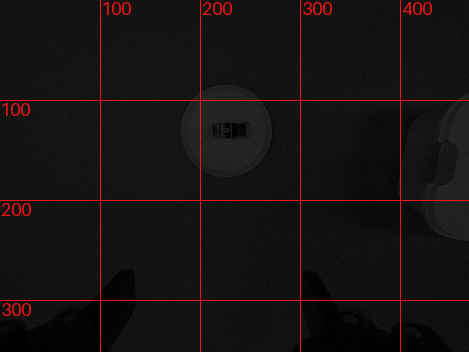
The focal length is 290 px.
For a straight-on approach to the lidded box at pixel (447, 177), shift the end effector 0.339 m right and 0.041 m up.
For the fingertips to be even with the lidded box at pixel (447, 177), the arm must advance 0.281 m.
